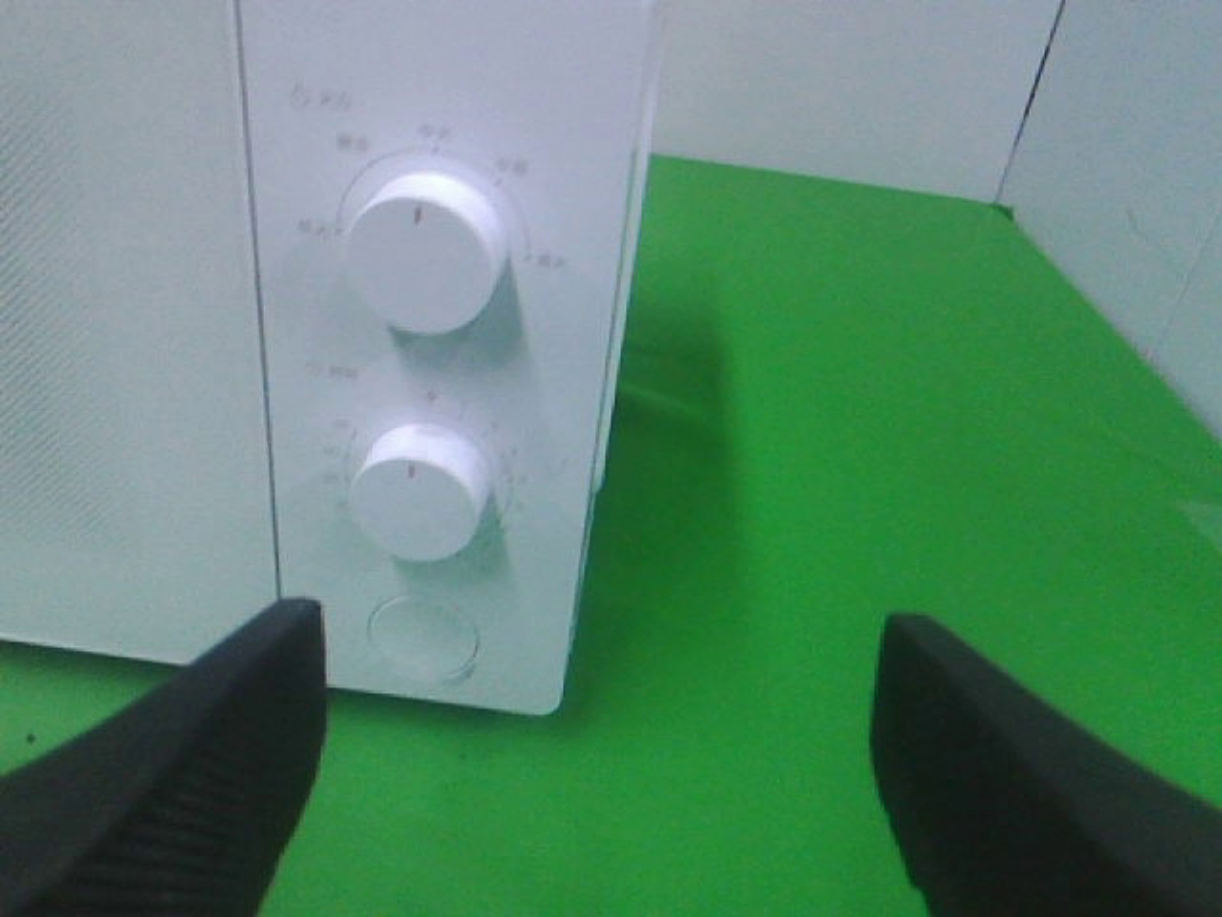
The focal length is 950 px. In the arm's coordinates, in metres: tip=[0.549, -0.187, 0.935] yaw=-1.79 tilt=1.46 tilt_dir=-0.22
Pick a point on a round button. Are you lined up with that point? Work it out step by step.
Round button: pixel (424, 640)
Spot straight below the gripper: below the image
Error right in the image ≈ -0.048 m
Error up in the image ≈ 0.149 m
Image right, in the arm's axes = (cos(yaw), sin(yaw)) = (cos(-1.79), sin(-1.79)) = (-0.217, -0.976)
Image up, in the arm's axes = (-sin(yaw), cos(yaw)) = (0.976, -0.217)
Move = error right × image right + error up × image up = -0.048 × (-0.217, -0.976) + 0.149 × (0.976, -0.217) = (0.156, 0.015) m
Goal = tip + move = (0.549, -0.187) + (0.156, 0.015) = (0.705, -0.172) m
Length of the move = √(0.156² + 0.015²) = 0.157 m
Lined up (within 0.02 m)? 0.157 ≥ 0.02, so no
